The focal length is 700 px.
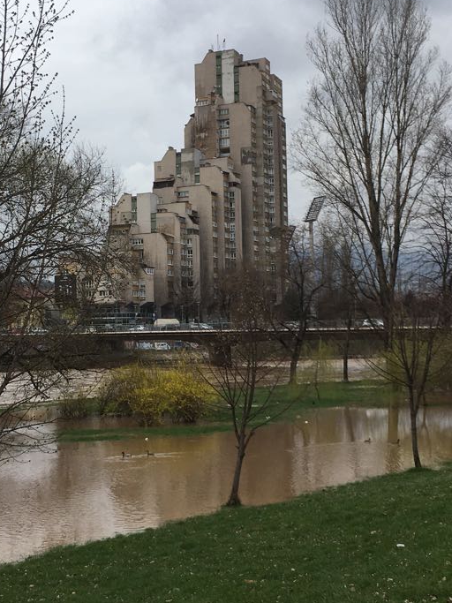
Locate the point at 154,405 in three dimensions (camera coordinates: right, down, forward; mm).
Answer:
(-3149, 4574, 30560)

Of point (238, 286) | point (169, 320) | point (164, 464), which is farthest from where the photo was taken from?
point (169, 320)

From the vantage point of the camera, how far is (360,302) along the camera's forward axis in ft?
112

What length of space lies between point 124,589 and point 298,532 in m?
3.15

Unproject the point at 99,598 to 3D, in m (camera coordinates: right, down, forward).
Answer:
(-1.65, 3.84, 8.97)

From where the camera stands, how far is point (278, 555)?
32.4 ft

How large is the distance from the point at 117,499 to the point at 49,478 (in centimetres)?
383

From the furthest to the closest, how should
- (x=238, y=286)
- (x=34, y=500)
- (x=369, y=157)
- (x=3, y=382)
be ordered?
(x=238, y=286) > (x=369, y=157) > (x=34, y=500) > (x=3, y=382)

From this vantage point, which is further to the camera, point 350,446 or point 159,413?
point 159,413

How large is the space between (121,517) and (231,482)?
4.15 metres

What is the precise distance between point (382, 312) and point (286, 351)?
19.3m

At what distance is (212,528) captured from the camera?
40.8 ft

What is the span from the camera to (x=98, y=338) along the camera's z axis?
3012cm

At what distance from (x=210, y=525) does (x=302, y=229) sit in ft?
145

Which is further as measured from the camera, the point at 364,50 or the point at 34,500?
the point at 364,50

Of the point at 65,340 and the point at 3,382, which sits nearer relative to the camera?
the point at 3,382

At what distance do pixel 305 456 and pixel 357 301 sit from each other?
38.2 feet

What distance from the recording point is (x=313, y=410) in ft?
113

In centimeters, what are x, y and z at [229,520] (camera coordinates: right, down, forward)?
(6, 405, 1300)

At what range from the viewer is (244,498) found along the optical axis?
16548 millimetres

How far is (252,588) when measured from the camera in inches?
333

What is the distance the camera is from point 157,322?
71115 millimetres

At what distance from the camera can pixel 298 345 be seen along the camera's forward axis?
1703 inches
